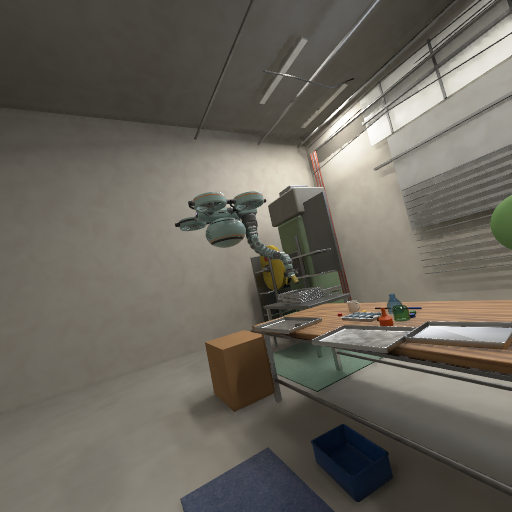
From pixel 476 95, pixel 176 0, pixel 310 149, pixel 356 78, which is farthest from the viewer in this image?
pixel 310 149

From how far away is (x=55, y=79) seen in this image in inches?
171.14

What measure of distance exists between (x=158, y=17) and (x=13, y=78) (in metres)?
2.67

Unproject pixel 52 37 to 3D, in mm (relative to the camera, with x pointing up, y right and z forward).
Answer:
(3189, -2970, 3698)

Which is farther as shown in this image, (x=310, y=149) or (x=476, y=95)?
(x=310, y=149)

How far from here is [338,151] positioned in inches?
274.02

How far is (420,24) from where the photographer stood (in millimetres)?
4766

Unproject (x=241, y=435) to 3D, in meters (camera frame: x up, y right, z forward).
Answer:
(-1.501, -0.121, 2.119)

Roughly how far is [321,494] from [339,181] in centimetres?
688.9

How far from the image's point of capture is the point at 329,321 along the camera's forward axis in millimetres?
2115

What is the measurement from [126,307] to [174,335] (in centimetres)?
111.3

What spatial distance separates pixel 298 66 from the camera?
5.15 meters

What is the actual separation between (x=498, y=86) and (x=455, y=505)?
550.4cm

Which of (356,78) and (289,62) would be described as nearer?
(289,62)

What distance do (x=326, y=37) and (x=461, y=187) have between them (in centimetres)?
365.8

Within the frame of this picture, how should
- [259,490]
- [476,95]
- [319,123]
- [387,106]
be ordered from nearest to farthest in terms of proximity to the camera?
[259,490]
[476,95]
[387,106]
[319,123]

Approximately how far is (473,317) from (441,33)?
5672 millimetres

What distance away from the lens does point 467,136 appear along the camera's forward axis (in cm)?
437.0

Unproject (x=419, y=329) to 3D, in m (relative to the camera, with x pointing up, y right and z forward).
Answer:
(-0.400, 0.891, 1.380)

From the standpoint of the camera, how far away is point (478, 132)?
423.7cm

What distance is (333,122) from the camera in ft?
22.88

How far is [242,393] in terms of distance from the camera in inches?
102.41
